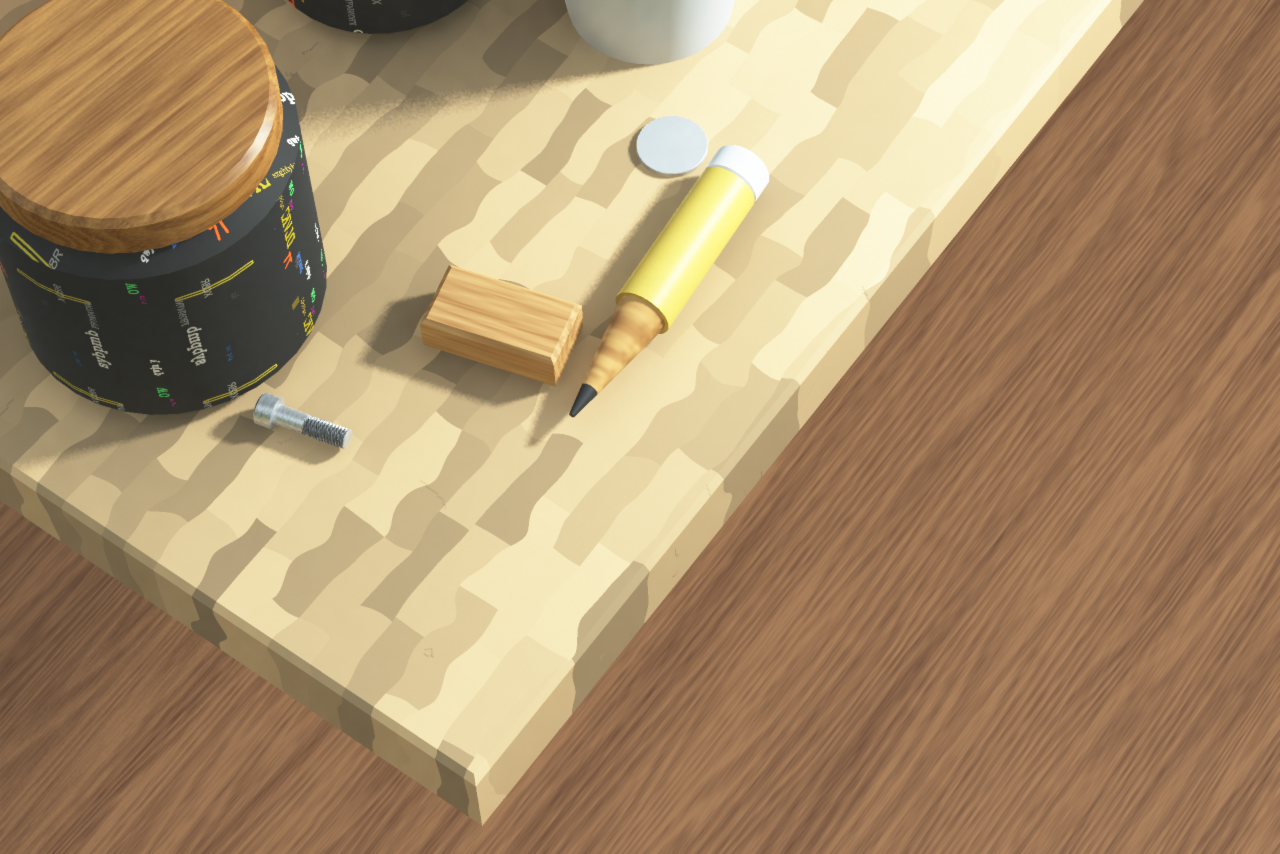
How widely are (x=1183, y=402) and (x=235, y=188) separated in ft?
3.17

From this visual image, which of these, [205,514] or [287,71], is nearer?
[205,514]

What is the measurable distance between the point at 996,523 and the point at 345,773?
371 millimetres

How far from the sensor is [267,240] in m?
0.81

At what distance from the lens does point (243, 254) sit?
0.80m

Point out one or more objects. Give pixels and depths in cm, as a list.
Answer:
- marker (676,263): 85.7 cm
- jar (154,202): 77.7 cm

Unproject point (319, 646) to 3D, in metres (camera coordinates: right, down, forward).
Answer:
(-0.086, 0.059, 0.817)

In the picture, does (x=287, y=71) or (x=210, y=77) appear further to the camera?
(x=287, y=71)

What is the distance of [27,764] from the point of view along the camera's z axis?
1.56m

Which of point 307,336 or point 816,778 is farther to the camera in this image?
point 816,778

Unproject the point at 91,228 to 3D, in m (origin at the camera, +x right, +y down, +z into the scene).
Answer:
(-0.140, -0.051, 0.776)

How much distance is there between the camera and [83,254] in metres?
0.79

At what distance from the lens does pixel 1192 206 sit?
172.9 centimetres

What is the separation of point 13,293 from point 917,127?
0.27m

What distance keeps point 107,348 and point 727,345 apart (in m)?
0.17

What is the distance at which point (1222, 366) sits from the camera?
1674 millimetres

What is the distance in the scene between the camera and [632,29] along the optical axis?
897 mm

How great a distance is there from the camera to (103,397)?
0.84 meters
